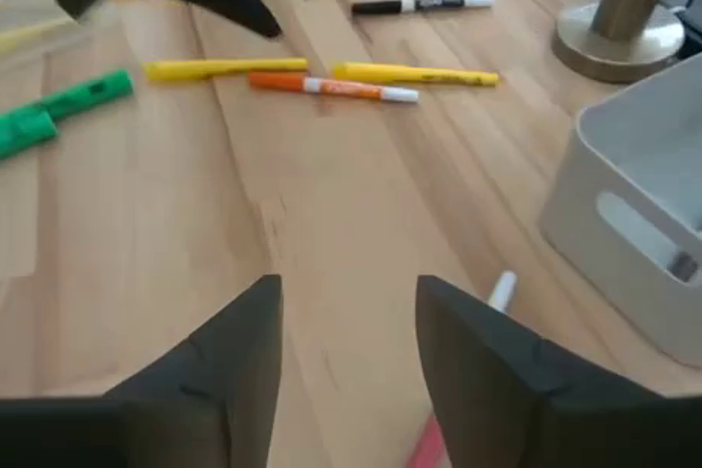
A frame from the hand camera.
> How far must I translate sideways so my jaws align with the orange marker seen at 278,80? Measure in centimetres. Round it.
It's 3 centimetres to the left.
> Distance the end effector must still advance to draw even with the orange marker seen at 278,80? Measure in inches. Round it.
Something like 12 inches.
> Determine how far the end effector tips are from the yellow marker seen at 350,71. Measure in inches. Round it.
My estimate: 13 inches.
